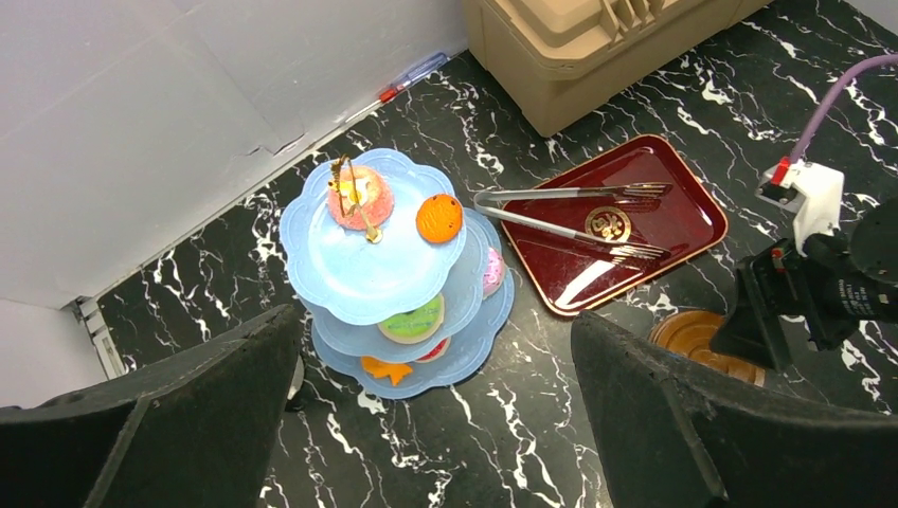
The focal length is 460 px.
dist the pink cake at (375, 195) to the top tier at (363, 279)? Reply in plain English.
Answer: About 7.1 centimeters.
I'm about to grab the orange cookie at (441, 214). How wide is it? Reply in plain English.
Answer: 4.2 centimeters
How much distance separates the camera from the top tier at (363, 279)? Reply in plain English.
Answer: The camera is 37.9 centimeters from the top tier at (363, 279).
